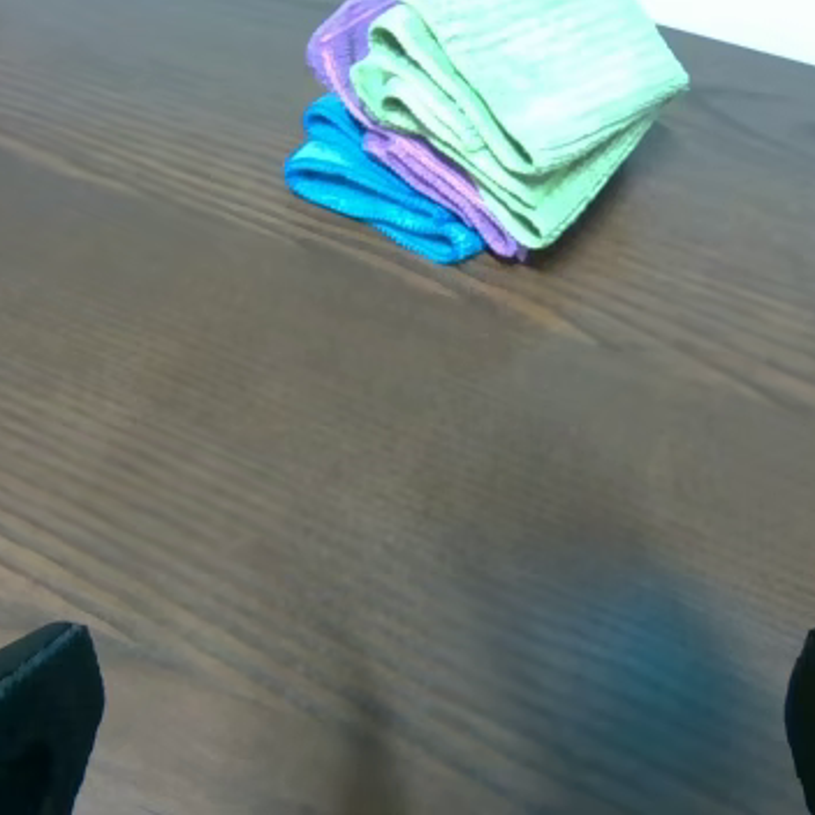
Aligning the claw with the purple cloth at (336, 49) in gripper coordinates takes 4.3 cm to the left and 6.6 cm up.
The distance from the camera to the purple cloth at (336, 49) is 31.5 cm.
